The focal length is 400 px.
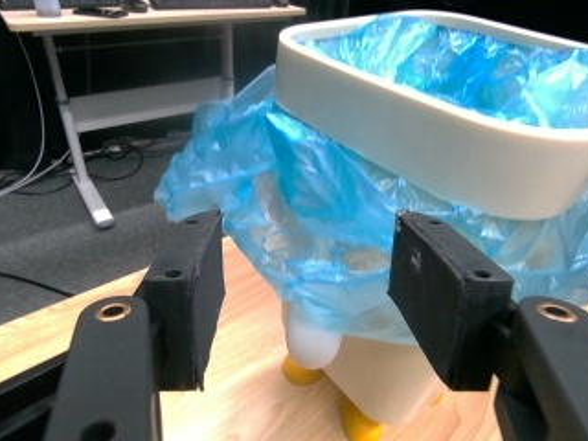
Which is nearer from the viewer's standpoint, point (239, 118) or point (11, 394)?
point (11, 394)

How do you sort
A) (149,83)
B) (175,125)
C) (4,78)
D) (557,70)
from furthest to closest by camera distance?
(175,125) → (149,83) → (4,78) → (557,70)

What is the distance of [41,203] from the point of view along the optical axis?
159.2 cm

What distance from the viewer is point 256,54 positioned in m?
2.190

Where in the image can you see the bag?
[311,221]

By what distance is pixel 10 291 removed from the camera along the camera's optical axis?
3.980ft

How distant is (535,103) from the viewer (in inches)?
6.45

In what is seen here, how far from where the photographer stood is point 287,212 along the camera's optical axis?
0.180 meters

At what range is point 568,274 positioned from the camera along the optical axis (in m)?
0.176

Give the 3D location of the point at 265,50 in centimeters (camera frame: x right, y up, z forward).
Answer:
(-16.3, 95.1, 222.4)

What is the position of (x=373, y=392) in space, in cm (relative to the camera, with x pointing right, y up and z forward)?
(5.4, -11.7, 27.5)

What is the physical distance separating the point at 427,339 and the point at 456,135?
8.9 centimetres

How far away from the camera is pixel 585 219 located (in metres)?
0.177

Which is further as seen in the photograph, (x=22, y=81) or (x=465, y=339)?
(x=22, y=81)

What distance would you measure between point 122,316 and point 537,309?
0.231 ft

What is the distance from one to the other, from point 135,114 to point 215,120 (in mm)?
1735

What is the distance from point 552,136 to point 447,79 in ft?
0.567

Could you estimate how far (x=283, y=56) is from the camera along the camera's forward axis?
8.22 inches
